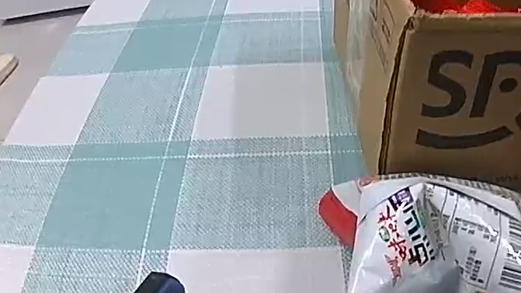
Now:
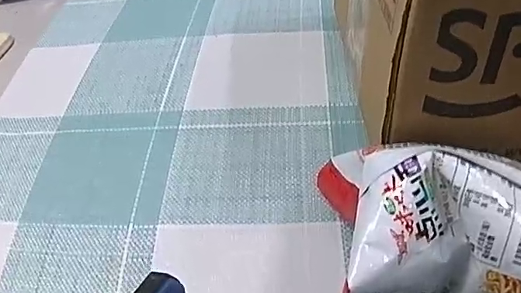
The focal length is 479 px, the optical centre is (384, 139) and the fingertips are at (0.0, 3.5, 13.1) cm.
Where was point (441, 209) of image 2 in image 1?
[432, 236]
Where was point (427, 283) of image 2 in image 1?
out of view
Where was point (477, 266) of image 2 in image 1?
[466, 287]
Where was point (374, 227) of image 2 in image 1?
[370, 253]
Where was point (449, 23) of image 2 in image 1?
[438, 64]
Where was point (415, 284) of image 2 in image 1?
out of view
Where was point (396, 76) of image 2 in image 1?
[390, 113]
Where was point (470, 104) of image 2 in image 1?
[461, 136]
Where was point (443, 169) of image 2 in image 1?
[433, 199]
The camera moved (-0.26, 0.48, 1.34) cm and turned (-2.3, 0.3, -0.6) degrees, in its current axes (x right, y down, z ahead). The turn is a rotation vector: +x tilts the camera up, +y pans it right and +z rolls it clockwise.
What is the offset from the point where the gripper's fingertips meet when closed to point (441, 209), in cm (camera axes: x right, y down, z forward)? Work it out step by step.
In image 1: (432, 236)
Lens distortion: small
Without the rotation = (432, 236) rotated by (2.3, -0.3, 0.6) degrees = (428, 217)
Shift in x = 428 - 441 = -13 px
Pixels from centre = 428 - 384 = 44 px
Depth = (focal length × move right - pixels from centre × move ahead) / shift = (479 × (-0.26) - 44 × 1.34) / (-13) = (-124.54 - 58.96) / (-13) = -183.5 / (-13) = 14.1 cm
Right of the camera = (x - centre x) × depth / focal length = (441 - 384) × 14.1 / 479 = 1.7 cm
Down from the camera = (y - centre y) × depth / focal length = (209 - 139) × 14.1 / 479 = 2.1 cm
From the fingertips = (right, down, depth) - fingertips = (1.7, 2.1, 14.1) - (0.0, 3.5, 13.1) = (1.7, -1.4, 1.0) cm
Would closing now pinch that exact spot? maybe
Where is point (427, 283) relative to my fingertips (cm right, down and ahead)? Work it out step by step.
In image 1: out of view, so can't triangulate
Depth by eye ≈ 14.5 cm
Right of the camera = (x - centre x) × depth / focal length = (427 - 384) × 14.5 / 479 = 1.3 cm
Down from the camera = (y - centre y) × depth / focal length = (283 - 139) × 14.5 / 479 = 4.4 cm
From the fingertips = (right, down, depth) - fingertips = (1.3, 4.4, 14.5) - (0.0, 3.5, 13.1) = (1.3, 0.9, 1.4) cm
Would closing now pinch that exact spot? maybe
